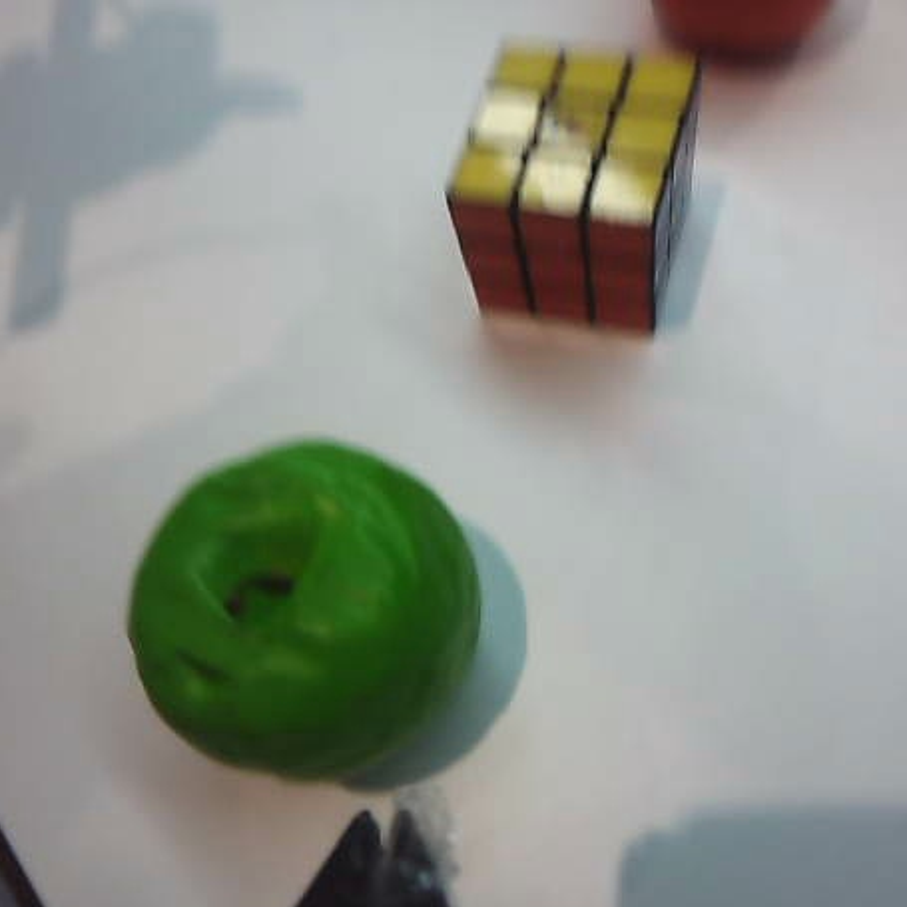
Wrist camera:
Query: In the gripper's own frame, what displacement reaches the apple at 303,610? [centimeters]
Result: It's 2.8cm left, 4.1cm down and 8.3cm forward.
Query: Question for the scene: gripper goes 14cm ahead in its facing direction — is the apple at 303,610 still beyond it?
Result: no
